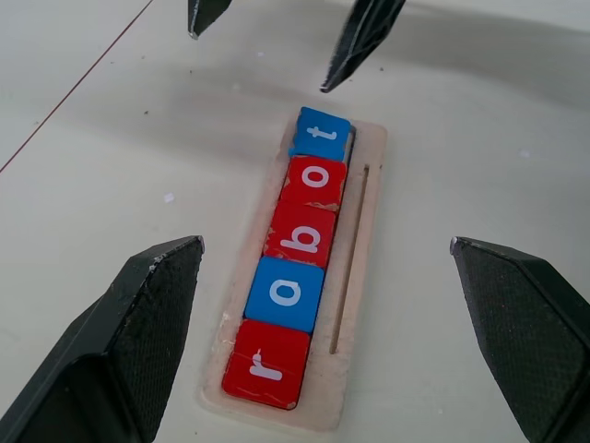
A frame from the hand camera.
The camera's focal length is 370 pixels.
The range from the camera to the blue block @ <283, 299> is 16.1 centimeters.
Judging by eye, the red tile @ <265, 369> is 14.6 centimeters from the camera.
The estimated width of the red tile @ <265, 369> is 3.0 centimeters.
The breadth of the blue block @ <283, 299> is about 3.0 centimeters.
